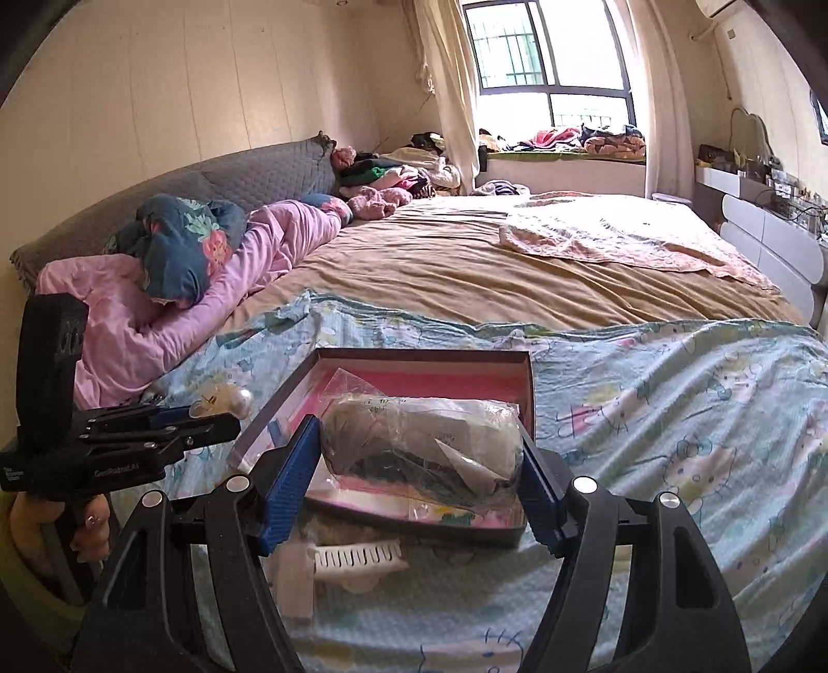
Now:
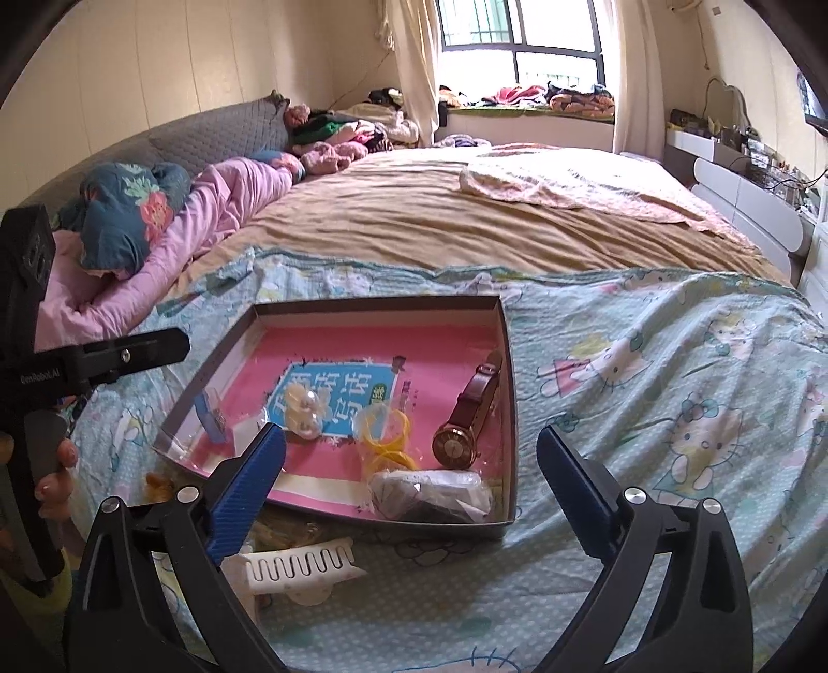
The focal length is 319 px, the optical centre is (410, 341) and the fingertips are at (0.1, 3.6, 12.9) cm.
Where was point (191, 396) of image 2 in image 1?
[262, 422]
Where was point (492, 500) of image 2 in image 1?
[510, 513]
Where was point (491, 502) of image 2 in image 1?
[508, 514]
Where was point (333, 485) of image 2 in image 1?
[384, 499]
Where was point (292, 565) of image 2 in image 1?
[352, 556]
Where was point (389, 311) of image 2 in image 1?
[435, 361]
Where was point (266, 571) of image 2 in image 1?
[331, 560]
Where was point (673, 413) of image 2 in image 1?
[668, 452]
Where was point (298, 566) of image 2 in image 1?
[357, 557]
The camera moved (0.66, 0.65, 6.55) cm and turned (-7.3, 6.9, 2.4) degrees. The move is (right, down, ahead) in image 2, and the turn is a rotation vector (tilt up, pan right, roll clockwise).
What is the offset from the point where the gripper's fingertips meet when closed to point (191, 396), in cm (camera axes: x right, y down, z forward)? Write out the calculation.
Match in image 1: (262, 422)
Lens distortion: too large to triangulate
Depth by eye ≈ 26.8 cm
Right of the camera ≈ -22.6 cm
Down from the camera ≈ 5.7 cm
Offset = (right, down, depth) - fingertips = (-22.6, 5.7, 26.8) - (0.1, 3.6, 12.9) = (-22.7, 2.1, 13.9) cm
Between the fingers? no
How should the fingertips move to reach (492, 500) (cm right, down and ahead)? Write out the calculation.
Match in image 1: (510, 513)
Lens distortion: too large to triangulate
Depth by eye ≈ 17.7 cm
Right of the camera ≈ 5.1 cm
Down from the camera ≈ 10.0 cm
Offset = (right, down, depth) - fingertips = (5.1, 10.0, 17.7) - (0.1, 3.6, 12.9) = (5.0, 6.4, 4.8) cm
Between the fingers? no
